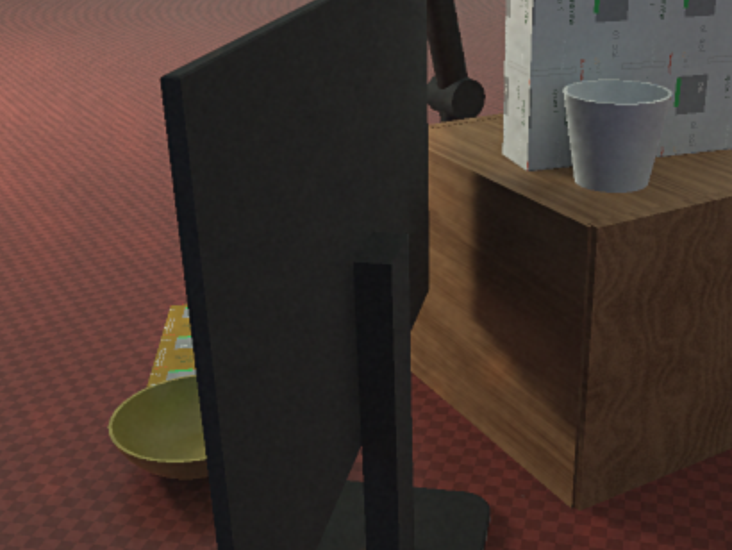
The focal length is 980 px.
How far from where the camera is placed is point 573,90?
0.822m

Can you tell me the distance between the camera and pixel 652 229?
2.466 ft

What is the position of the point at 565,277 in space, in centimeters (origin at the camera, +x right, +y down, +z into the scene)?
(15.9, 0.2, 77.0)

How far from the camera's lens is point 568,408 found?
80.4 centimetres

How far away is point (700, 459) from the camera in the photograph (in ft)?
2.904

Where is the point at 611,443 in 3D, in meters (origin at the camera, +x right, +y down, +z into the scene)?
(0.209, 0.144, 0.817)

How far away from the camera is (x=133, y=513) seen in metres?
0.860

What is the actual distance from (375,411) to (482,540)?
0.188 metres

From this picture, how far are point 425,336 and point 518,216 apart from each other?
24.3 cm

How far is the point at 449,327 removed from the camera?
0.966 metres

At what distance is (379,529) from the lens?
0.713m

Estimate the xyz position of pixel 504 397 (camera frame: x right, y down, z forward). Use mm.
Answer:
(128, 113, 896)

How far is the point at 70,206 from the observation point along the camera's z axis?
1.606 m

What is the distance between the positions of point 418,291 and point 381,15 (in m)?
0.286

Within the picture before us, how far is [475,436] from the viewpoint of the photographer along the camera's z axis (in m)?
0.943
